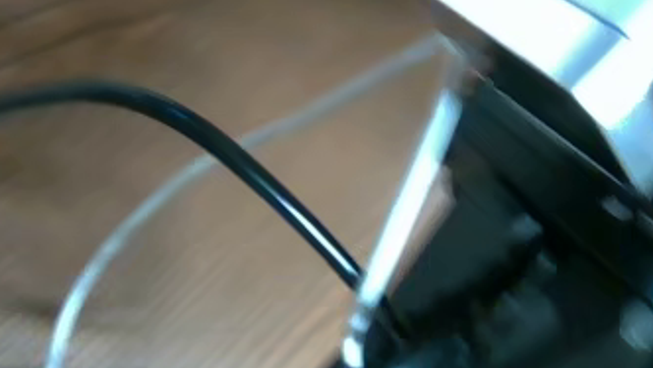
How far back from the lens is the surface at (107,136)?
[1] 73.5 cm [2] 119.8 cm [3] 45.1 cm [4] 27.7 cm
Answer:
4
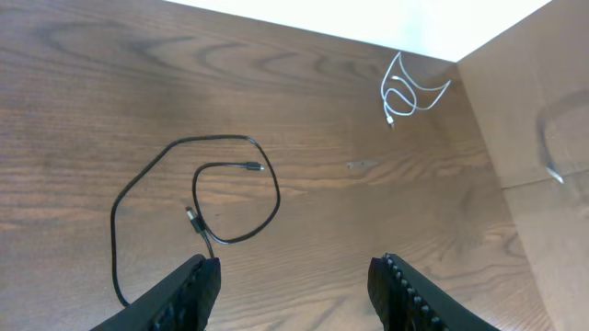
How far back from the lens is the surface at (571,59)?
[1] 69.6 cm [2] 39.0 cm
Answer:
1
